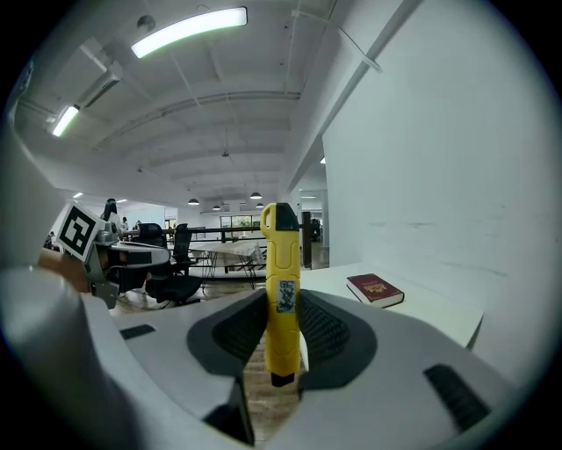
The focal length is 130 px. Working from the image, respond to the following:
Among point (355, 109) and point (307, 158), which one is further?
point (307, 158)

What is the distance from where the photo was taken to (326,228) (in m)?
5.411

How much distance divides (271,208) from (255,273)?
2.695 m

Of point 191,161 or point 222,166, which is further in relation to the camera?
point 222,166

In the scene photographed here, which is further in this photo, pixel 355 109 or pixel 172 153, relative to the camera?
pixel 172 153

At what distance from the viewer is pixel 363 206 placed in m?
0.893

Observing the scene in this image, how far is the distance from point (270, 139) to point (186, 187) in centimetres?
471.7

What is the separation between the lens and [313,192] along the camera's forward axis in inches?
214.85

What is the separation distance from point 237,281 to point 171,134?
4414 mm

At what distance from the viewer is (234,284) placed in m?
2.274

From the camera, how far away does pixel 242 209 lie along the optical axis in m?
5.899

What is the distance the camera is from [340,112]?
994 millimetres

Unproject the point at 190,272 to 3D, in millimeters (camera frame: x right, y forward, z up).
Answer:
(-1984, 2436, -1010)

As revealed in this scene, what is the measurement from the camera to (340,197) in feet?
3.942

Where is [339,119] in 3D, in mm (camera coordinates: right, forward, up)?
(541, 1035, 1017)

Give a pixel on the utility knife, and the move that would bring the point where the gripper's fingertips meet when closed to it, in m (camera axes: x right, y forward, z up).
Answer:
(281, 289), offset (0.005, -0.002, -0.001)

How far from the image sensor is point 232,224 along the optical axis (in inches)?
224.10

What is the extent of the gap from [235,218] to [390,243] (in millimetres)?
5741
